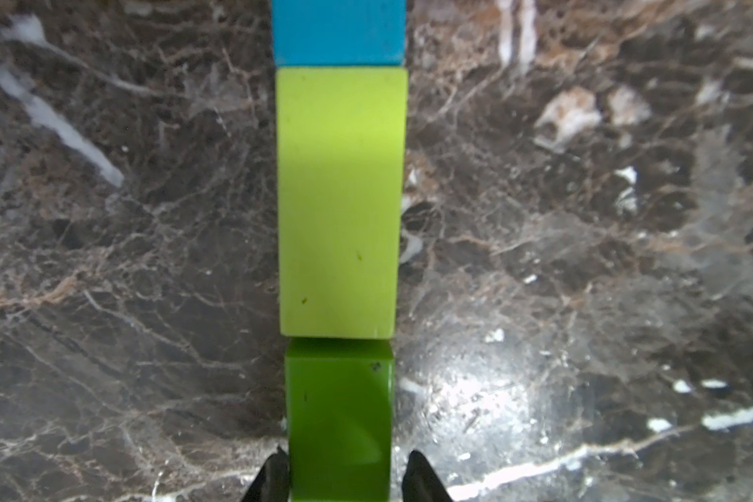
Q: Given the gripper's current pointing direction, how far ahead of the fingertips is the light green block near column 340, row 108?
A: 22 millimeters along the approach axis.
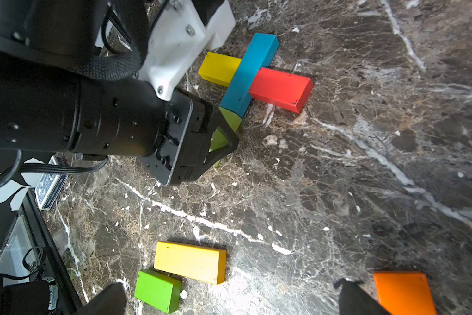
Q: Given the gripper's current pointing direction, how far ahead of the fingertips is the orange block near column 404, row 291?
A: 31 millimeters along the approach axis.
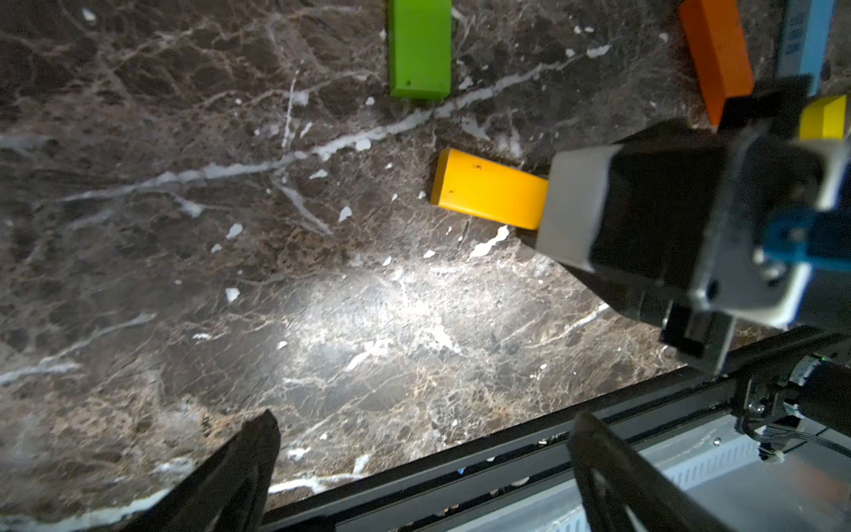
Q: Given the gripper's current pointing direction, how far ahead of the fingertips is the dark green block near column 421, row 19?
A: 115 millimeters along the approach axis.
